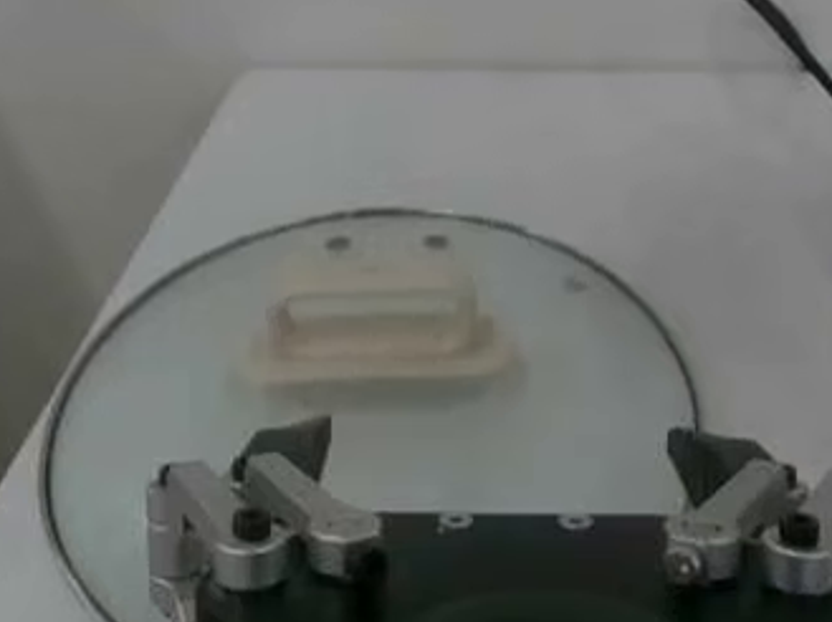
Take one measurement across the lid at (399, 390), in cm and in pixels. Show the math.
True size ≈ 28.4 cm
Opposite edges: (44, 495), (653, 316)
Size in the image = √((653 − 44)² + (495 − 316)²) = 635 px
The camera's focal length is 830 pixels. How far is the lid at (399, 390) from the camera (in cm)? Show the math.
Depth = focal length × true size / size in the image = 830 × 28.4 / 635 = 37.1 cm
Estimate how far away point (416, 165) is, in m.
0.538
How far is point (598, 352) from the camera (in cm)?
39.8
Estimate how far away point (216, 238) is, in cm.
47.0
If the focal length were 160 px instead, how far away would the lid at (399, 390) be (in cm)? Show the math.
Depth = focal length × true size / size in the image = 160 × 28.4 / 635 = 7.2 cm
